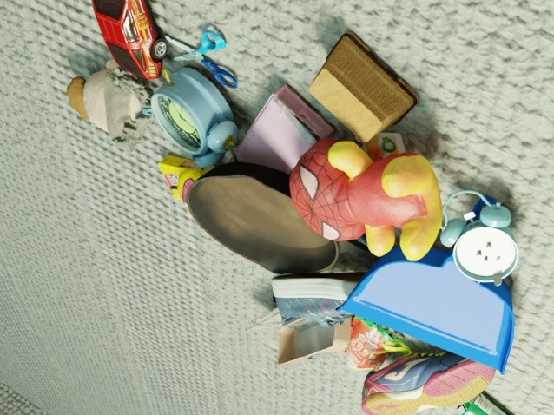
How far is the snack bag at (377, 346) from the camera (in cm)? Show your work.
Edge pixels: (345, 350), (410, 350)
Physical span across the view ~ 10.6 cm
Apparent span = 410 - 345 = 65 px
Focal length ~ 800 px
Depth = focal length * physical span / apparent span = 800 * 10.6 / 65 = 130.5 cm
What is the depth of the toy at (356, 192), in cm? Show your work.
Edge pixels: (290, 197), (440, 197)
Physical span across the view ~ 17.8 cm
Apparent span = 440 - 290 = 150 px
Depth = focal length * physical span / apparent span = 800 * 17.8 / 150 = 94.9 cm
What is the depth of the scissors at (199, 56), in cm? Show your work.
Edge pixels: (163, 77), (236, 77)
Physical span across the view ~ 9.7 cm
Apparent span = 236 - 163 = 73 px
Depth = focal length * physical span / apparent span = 800 * 9.7 / 73 = 106.3 cm
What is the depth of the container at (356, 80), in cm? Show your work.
Edge pixels: (328, 54), (399, 121)
Physical span across the view ~ 11.0 cm
Apparent span = sqrt((399 - 328)**2 + (121 - 54)**2) = 98 px
Depth = focal length * physical span / apparent span = 800 * 11.0 / 98 = 89.8 cm
